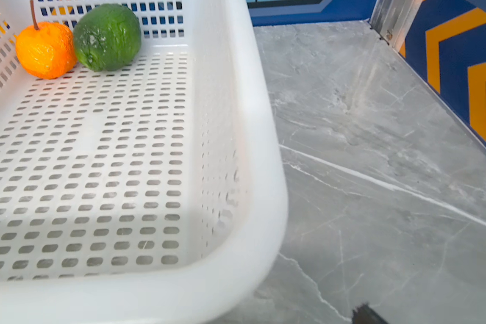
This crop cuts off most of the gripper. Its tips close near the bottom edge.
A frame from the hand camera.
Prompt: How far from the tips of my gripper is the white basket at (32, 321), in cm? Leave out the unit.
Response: 5.1

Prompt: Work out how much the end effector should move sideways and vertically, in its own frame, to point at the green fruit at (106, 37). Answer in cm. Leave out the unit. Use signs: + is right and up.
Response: [-10.1, 6.0]

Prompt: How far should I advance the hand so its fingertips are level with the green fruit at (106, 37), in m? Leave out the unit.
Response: 0.249

